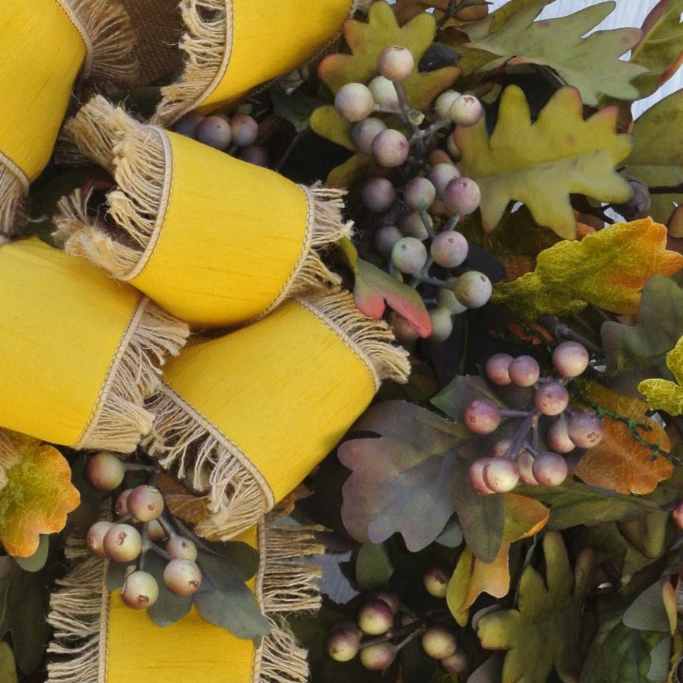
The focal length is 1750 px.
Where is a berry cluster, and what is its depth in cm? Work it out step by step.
Pixel: (414, 188)
Endpoints: (384, 47), (447, 336)
Size in the image = sqrt((447 - 384)^2 + (336 - 47)^2) = 296 px
Physical size: about 9.7 cm
Distance = focal length * physical size / size in the image = 1750 * 9.7 / 296 = 57.3 cm
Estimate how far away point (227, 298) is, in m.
0.559
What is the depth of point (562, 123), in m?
0.570
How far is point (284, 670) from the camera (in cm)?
59.2
